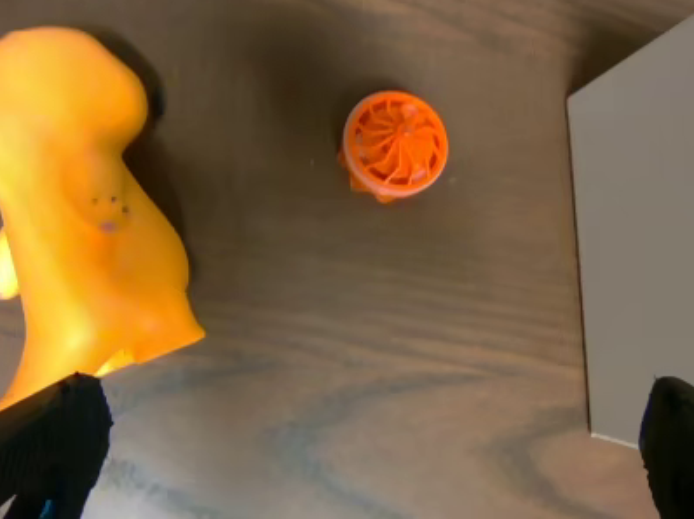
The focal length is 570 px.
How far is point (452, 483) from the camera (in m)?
0.27
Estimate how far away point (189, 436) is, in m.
0.24
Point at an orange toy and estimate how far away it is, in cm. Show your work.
Pixel: (394, 136)
Opposite edges: (372, 94), (413, 194)
Size in the image = √((413 − 372)² + (194 − 94)²) = 108 px
Actual size ≈ 5.2 cm
Depth = focal length × actual size ÷ size in the image = 570 × 5.2 ÷ 108 = 27.4 cm
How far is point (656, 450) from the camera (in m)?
0.09
